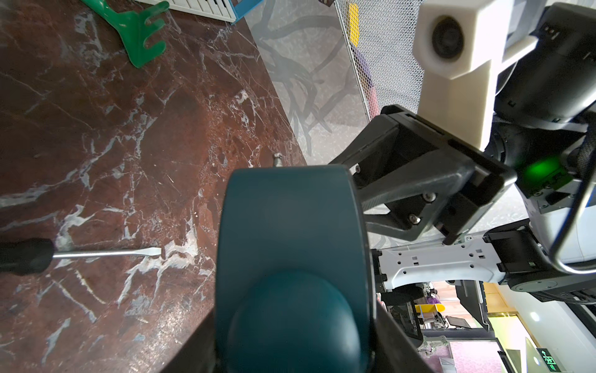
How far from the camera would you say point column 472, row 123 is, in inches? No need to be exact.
roughly 5 in
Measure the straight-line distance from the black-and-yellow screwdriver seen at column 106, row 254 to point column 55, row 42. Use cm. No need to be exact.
roughly 17 cm
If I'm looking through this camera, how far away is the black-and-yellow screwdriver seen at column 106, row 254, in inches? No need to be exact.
roughly 6 in
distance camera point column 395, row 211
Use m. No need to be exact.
roughly 0.16 m
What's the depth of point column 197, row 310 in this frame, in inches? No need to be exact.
roughly 9 in
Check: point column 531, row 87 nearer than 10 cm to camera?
no
